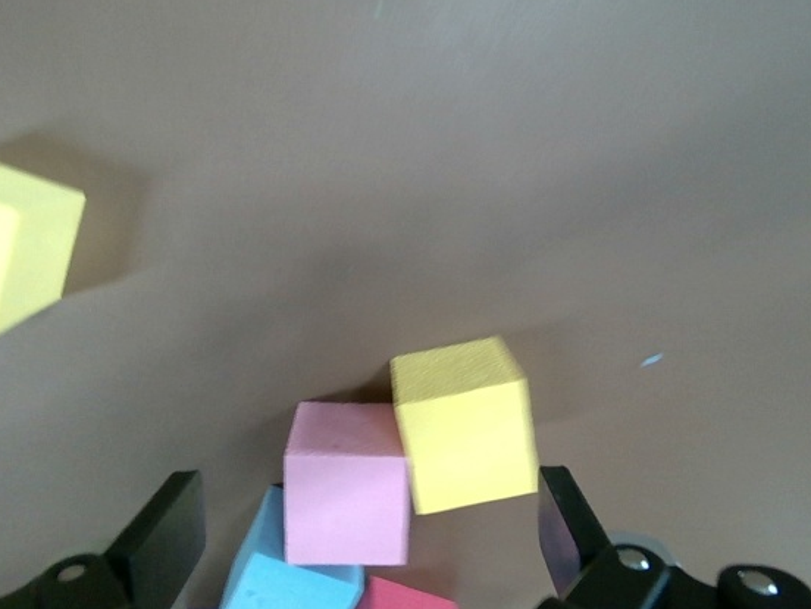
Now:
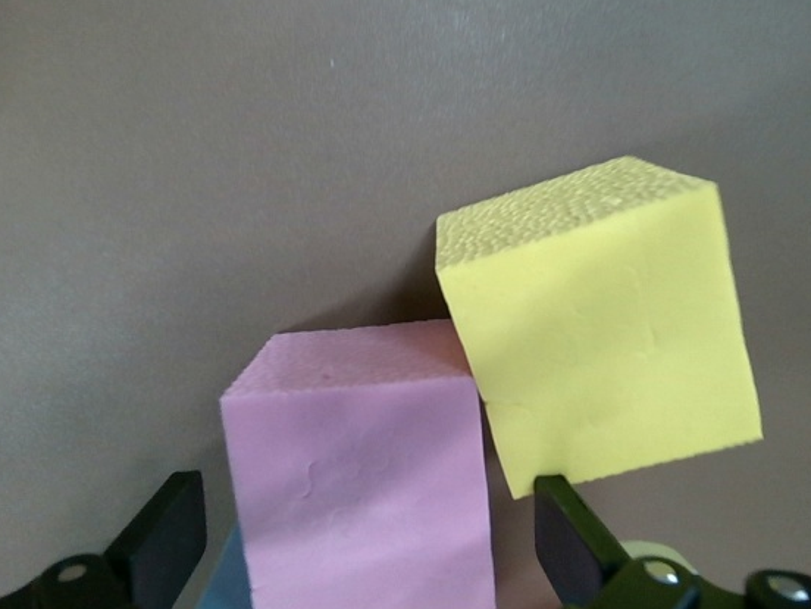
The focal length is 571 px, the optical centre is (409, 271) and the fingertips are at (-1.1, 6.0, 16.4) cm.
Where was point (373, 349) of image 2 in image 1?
[358, 425]
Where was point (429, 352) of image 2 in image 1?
[381, 435]
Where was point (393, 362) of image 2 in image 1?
[369, 439]
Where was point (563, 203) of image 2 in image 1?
[458, 370]
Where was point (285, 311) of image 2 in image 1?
[306, 392]
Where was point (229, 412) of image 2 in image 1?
[285, 465]
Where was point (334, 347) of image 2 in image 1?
[336, 420]
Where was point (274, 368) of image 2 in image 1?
[307, 434]
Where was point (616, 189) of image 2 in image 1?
[483, 367]
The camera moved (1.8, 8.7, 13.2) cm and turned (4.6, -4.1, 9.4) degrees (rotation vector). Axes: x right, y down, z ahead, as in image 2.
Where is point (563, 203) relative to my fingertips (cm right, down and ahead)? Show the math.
In image 1: (458, 370)
Lens distortion: small
Corrected for the turn = (458, 370) rotated by (-4.6, 4.1, -9.4) degrees = (520, 406)
Shift in y = 406 − 203 = 203 px
Pixels from centre = 406 − 271 = 135 px
Depth = (focal length × move down − pixels from centre × move ahead) ÷ shift = (571 × 8.7 − 135 × 13.2) ÷ 203 = (4967.7 − 1782) ÷ 203 = 3185.7 ÷ 203 = 15.7 cm
Right of the camera = (x − centre x) × depth ÷ focal length = (563 − 409) × 15.7 ÷ 571 = 4.2 cm
Down from the camera = (y − centre y) × depth ÷ focal length = (203 − 271) × 15.7 ÷ 571 = -1.9 cm
From the fingertips = (right, down, depth) − fingertips = (4.2, -1.9, 15.7) − (-1.1, 6.0, 16.4) = (5.3, -7.9, -0.7) cm
Between the fingers? no
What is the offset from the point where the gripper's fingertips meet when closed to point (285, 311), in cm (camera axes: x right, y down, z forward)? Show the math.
In image 1: (306, 392)
Lens distortion: small
Corrected for the turn = (306, 392) rotated by (-4.6, 4.1, -9.4) degrees = (371, 451)
Shift in y = 451 − 311 = 140 px
Pixels from centre = 451 − 271 = 180 px
Depth = (focal length × move down − pixels from centre × move ahead) ÷ shift = (571 × 8.7 − 180 × 13.2) ÷ 140 = (4967.7 − 2376) ÷ 140 = 2591.7 ÷ 140 = 18.5 cm
Right of the camera = (x − centre x) × depth ÷ focal length = (285 − 409) × 18.5 ÷ 571 = -4.0 cm
Down from the camera = (y − centre y) × depth ÷ focal length = (311 − 271) × 18.5 ÷ 571 = 1.3 cm
From the fingertips = (right, down, depth) − fingertips = (-4.0, 1.3, 18.5) − (-1.1, 6.0, 16.4) = (-2.9, -4.7, 2.1) cm
Between the fingers? no
